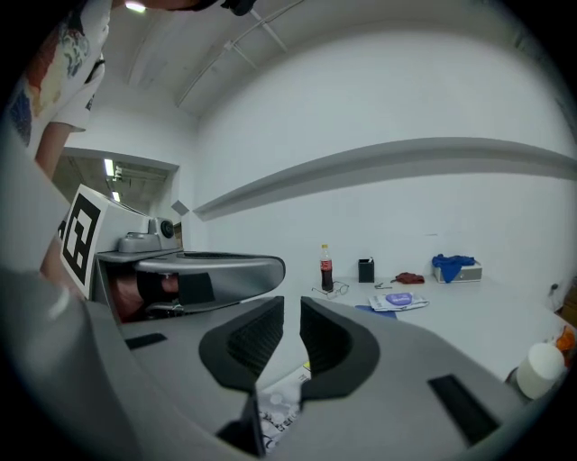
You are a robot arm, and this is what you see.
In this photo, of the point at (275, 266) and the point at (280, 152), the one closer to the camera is the point at (275, 266).
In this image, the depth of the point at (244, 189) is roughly 114.6 cm.
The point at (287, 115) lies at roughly 85.2 cm from the camera.
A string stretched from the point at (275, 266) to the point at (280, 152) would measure 96.4 cm.
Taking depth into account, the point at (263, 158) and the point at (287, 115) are 38.4 cm apart.
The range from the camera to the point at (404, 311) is 35.4 cm.
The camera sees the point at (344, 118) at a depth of 65.5 cm.
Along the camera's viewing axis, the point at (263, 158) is 95.5 cm out.
